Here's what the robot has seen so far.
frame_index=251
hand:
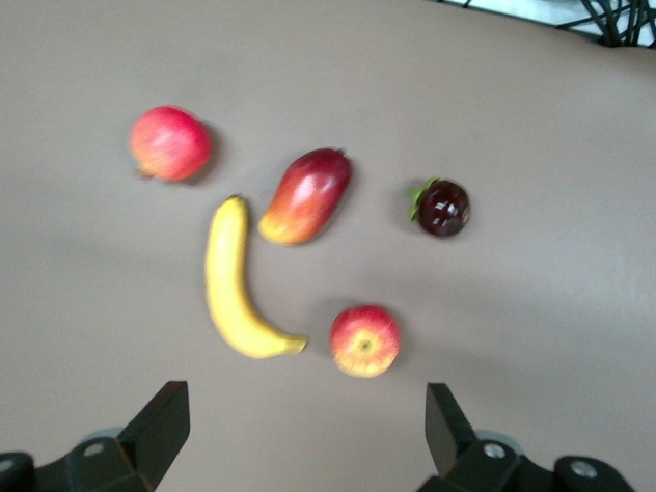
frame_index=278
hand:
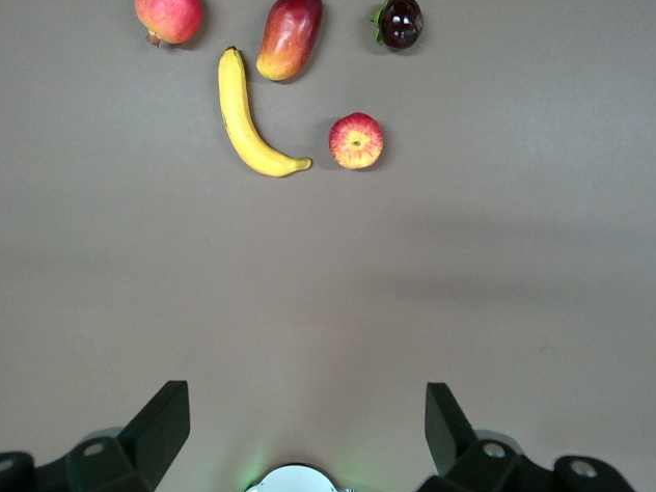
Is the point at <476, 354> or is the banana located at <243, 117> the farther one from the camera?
point at <476, 354>
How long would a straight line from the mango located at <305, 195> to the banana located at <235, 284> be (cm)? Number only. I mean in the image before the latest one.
12.8
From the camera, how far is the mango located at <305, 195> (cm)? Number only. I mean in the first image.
41.6
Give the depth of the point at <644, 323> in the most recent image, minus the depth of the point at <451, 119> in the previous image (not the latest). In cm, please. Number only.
17.5
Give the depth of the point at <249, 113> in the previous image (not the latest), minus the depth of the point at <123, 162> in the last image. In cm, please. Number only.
-13.9
